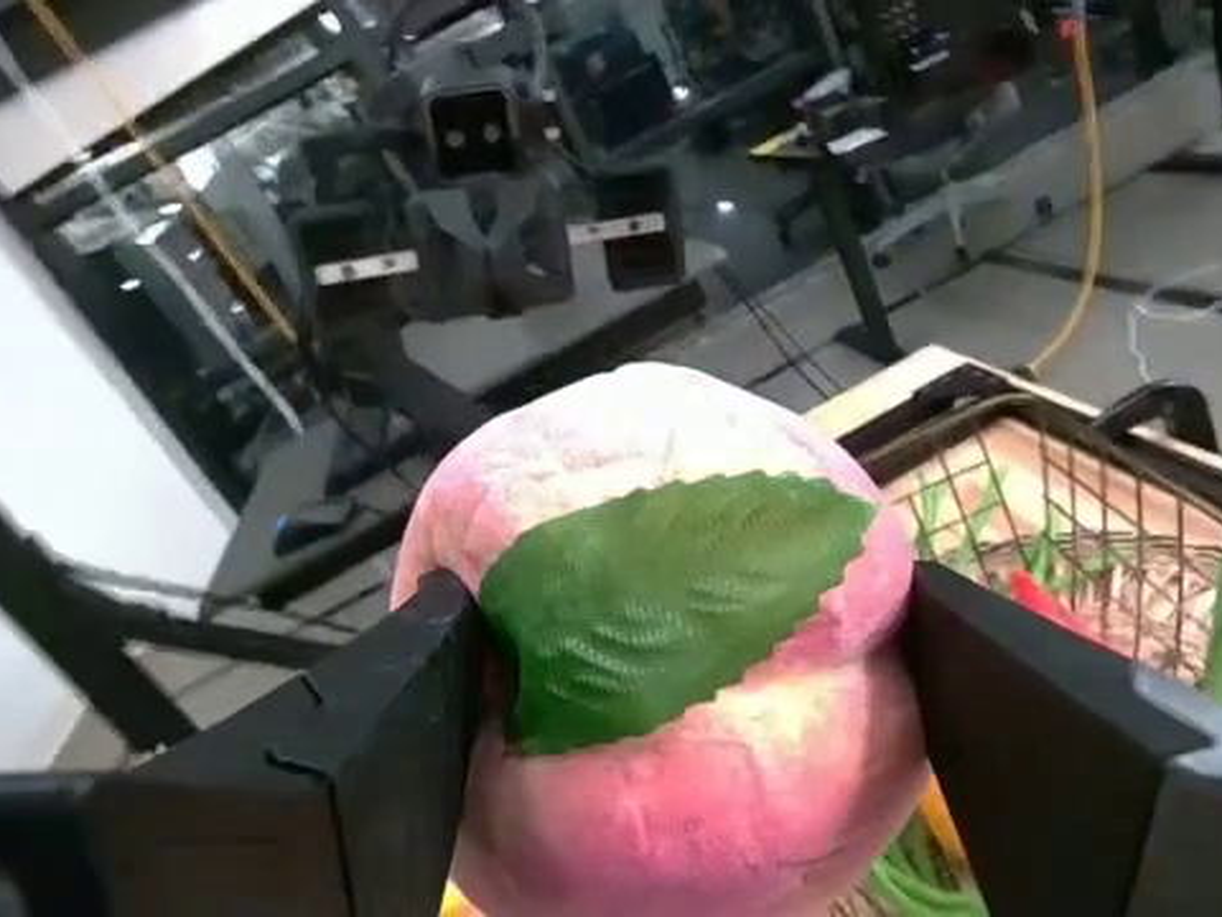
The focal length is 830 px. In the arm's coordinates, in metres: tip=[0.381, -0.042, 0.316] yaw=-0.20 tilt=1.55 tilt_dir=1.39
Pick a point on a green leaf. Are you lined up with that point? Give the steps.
Green leaf: pixel (668, 625)
Spot straight below the gripper: (700, 597)
Error right in the picture ≈ -0.002 m
Error up in the picture ≈ -0.018 m
Picture right, in the arm's axes = (cos(yaw), sin(yaw)) = (cos(-0.20), sin(-0.20)) = (0.980, -0.199)
Picture up, in the arm's axes = (-sin(yaw), cos(yaw)) = (0.199, 0.980)
Move = error right * picture right + error up * picture up = -0.002 * (0.980, -0.199) + (-0.018) * (0.199, 0.980) = (-0.006, -0.017) m
New position = tip + move = (0.381, -0.042) + (-0.006, -0.017) = (0.375, -0.059) m
Length of the move = sqrt((-0.006)^2 + (-0.017)^2) = 0.018 m
Lined up (within 0.02 m)? 0.018 < 0.02, so yes
